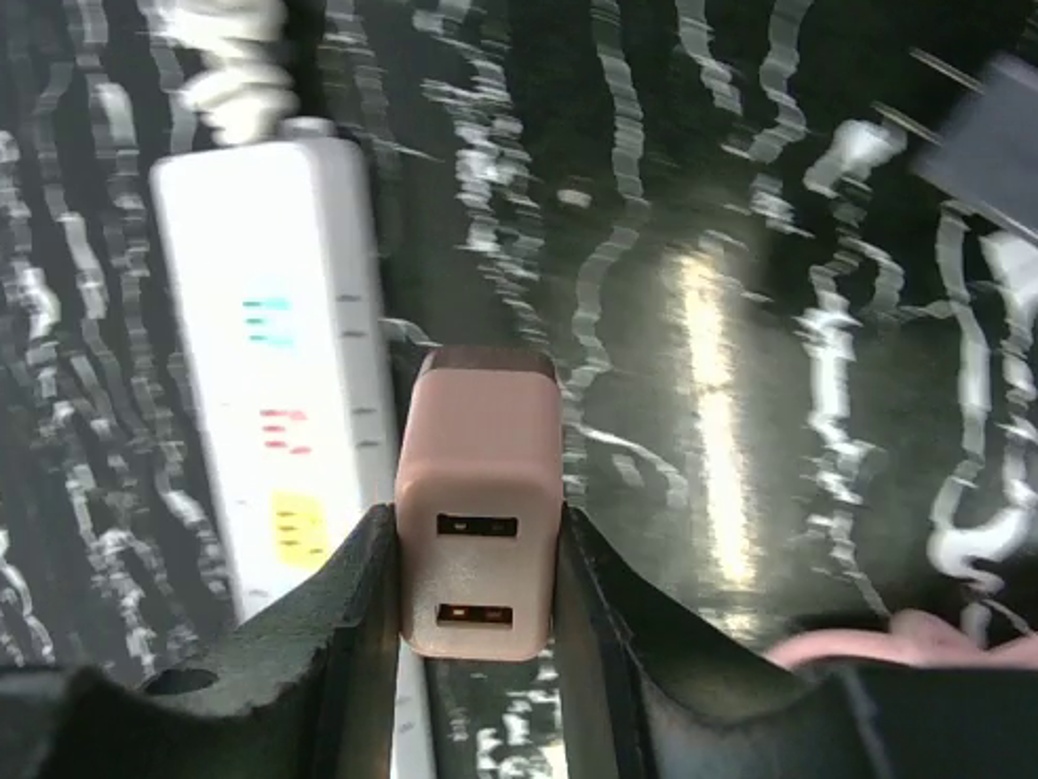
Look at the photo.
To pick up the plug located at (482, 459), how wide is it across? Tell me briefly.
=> Something like 1.0 in.
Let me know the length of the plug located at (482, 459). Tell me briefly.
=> Roughly 2.0 in at its longest.
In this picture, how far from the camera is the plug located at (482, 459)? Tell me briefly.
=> Roughly 4.9 in.
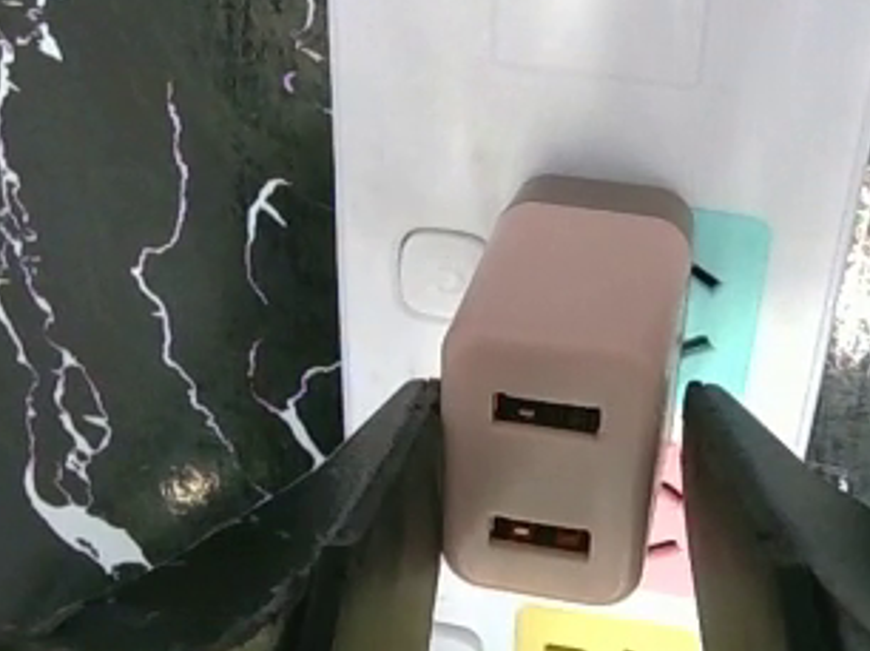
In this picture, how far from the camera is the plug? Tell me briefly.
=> Roughly 5.0 in.
